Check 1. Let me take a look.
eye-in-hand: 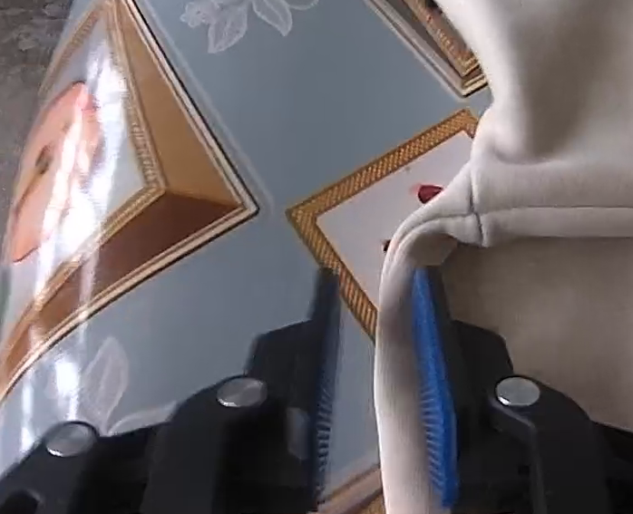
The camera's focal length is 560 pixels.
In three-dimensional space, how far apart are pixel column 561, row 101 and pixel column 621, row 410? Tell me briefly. Around 0.087 metres.
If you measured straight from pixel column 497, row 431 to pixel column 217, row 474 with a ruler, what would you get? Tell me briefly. Around 0.041 metres, point to point.
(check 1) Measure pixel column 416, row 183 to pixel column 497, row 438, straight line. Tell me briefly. 0.094 metres
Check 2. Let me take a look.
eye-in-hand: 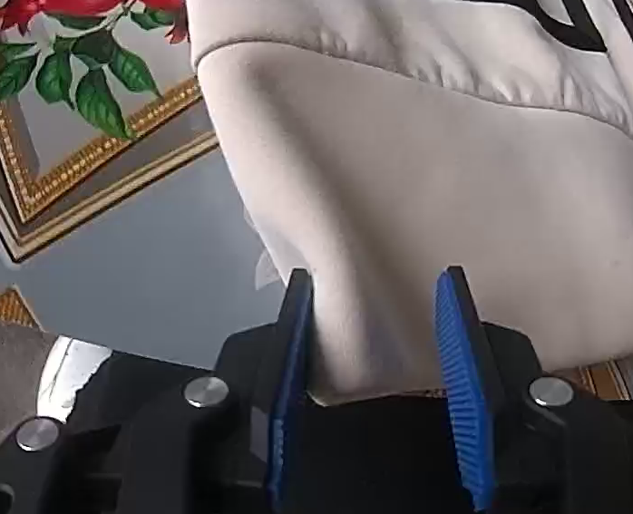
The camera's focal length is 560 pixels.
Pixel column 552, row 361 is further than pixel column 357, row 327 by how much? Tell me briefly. It's 0.031 metres deeper.
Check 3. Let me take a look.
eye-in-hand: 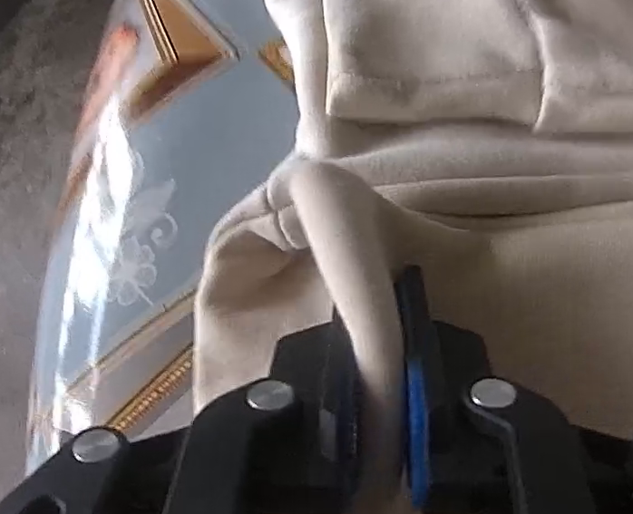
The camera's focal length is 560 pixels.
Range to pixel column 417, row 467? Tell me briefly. I'd say 0.077 metres.
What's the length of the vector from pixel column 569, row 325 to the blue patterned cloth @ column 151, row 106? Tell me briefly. I'd say 0.169 metres.
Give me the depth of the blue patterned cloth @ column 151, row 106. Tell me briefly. It's roughly 0.207 metres from the lens.
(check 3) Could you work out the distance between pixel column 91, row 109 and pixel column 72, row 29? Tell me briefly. I get 0.986 metres.
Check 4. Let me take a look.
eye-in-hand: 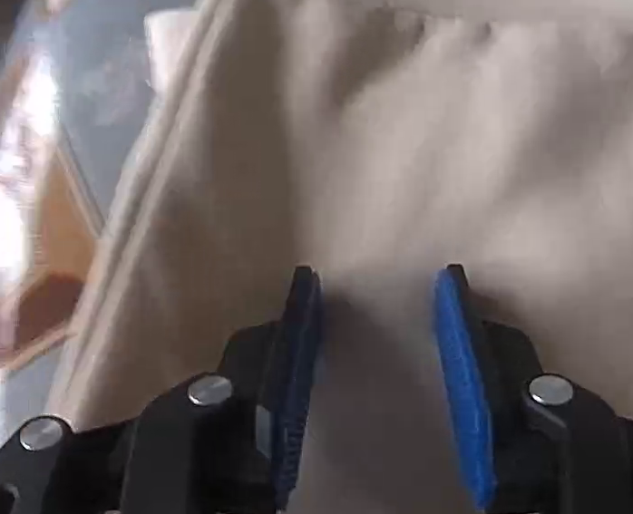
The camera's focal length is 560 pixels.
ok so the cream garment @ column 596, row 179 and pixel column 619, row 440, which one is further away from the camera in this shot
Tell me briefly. The cream garment @ column 596, row 179 is the more distant one.
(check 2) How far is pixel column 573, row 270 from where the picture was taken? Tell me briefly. About 0.161 metres.
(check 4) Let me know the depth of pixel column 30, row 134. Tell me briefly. Its depth is about 0.180 metres.
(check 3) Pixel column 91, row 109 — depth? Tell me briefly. Roughly 0.240 metres.
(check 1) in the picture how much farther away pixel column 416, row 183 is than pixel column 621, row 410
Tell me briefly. Depth difference is 0.033 metres.
